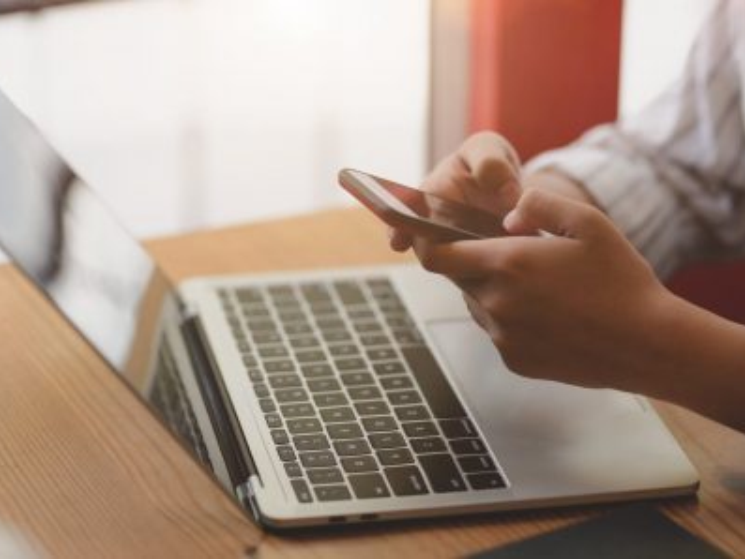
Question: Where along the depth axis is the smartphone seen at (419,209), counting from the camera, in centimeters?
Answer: 126.7 cm

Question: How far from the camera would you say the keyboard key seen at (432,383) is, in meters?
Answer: 1.319 m

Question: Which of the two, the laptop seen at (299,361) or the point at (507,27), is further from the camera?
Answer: the point at (507,27)

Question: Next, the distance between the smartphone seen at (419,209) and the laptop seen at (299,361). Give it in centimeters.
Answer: 12.9 cm

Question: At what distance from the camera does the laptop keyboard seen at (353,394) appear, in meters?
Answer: 1.300 m

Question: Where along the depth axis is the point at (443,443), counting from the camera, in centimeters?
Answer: 124.8 cm

